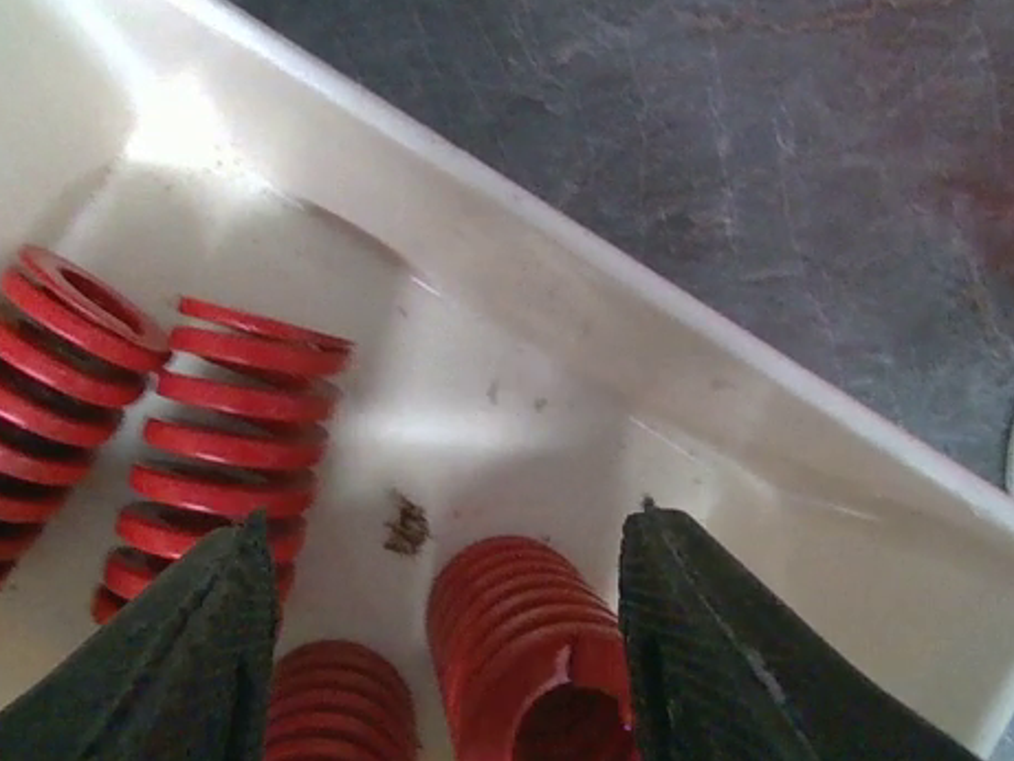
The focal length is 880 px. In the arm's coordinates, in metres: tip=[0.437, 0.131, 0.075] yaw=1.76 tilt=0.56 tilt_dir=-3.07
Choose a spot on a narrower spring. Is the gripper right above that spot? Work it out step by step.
Narrower spring: at (342, 713)
Where the gripper would land: (394, 499)
Gap right in the image: about -0.009 m
Gap up in the image: about -0.030 m
Image right, in the arm's axes = (cos(yaw), sin(yaw)) = (cos(1.76), sin(1.76)) = (-0.188, 0.982)
Image up, in the arm's axes = (-sin(yaw), cos(yaw)) = (-0.982, -0.188)
Move = gap right * image right + gap up * image up = -0.009 * (-0.188, 0.982) + (-0.030) * (-0.982, -0.188) = (0.031, -0.003) m
Target = tip + move = (0.437, 0.131) + (0.031, -0.003) = (0.468, 0.128) m
Distance to move = sqrt(0.031^2 + (-0.003)^2) = 0.031 m
Lined up (within 0.02 m)? 0.031 >= 0.02, so no
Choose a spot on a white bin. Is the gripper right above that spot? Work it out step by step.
White bin: at (777, 407)
Where the gripper would land: (394, 499)
Gap right in the image: about 0.042 m
Gap up in the image: about 0.018 m
Image right, in the arm's axes = (cos(yaw), sin(yaw)) = (cos(1.76), sin(1.76)) = (-0.188, 0.982)
Image up, in the arm's axes = (-sin(yaw), cos(yaw)) = (-0.982, -0.188)
Move = gap right * image right + gap up * image up = 0.042 * (-0.188, 0.982) + 0.018 * (-0.982, -0.188) = (-0.026, 0.038) m
Target = tip + move = (0.437, 0.131) + (-0.026, 0.038) = (0.411, 0.169) m
Distance to move = sqrt((-0.026)^2 + 0.038^2) = 0.046 m
Lined up (within 0.02 m)? 0.046 >= 0.02, so no
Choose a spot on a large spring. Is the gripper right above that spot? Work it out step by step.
Large spring: at (539, 671)
Where the gripper would land: (394, 499)
Gap right in the image: about 0.016 m
Gap up in the image: about -0.014 m
Image right, in the arm's axes = (cos(yaw), sin(yaw)) = (cos(1.76), sin(1.76)) = (-0.188, 0.982)
Image up, in the arm's axes = (-sin(yaw), cos(yaw)) = (-0.982, -0.188)
Move = gap right * image right + gap up * image up = 0.016 * (-0.188, 0.982) + (-0.014) * (-0.982, -0.188) = (0.011, 0.018) m
Target = tip + move = (0.437, 0.131) + (0.011, 0.018) = (0.448, 0.149) m
Distance to move = sqrt(0.011^2 + 0.018^2) = 0.021 m
Lined up (within 0.02 m)? 0.021 >= 0.02, so no
